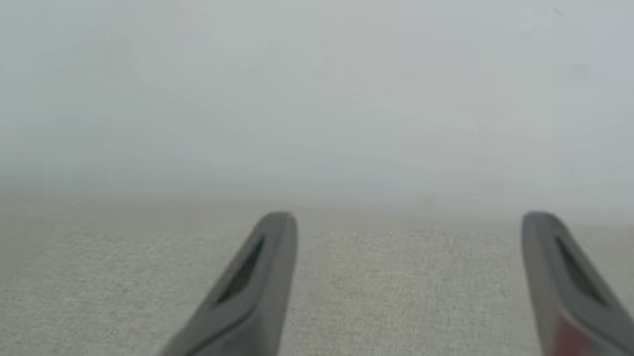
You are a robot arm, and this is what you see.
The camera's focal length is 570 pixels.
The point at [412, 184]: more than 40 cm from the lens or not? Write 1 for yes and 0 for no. 1
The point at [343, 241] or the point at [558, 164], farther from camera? point at [558, 164]
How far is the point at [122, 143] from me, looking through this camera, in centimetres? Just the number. 69.7
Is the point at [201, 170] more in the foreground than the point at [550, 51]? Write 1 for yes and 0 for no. 0
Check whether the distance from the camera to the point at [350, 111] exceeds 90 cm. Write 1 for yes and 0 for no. 0
